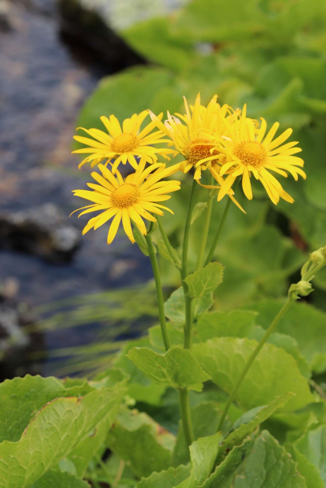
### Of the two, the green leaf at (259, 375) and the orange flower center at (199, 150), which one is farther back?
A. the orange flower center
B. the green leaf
B.

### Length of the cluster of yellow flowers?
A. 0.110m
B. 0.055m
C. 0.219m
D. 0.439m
A.

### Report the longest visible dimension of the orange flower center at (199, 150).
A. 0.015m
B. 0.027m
A.

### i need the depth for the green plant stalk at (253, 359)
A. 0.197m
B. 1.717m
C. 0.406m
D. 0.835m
C.

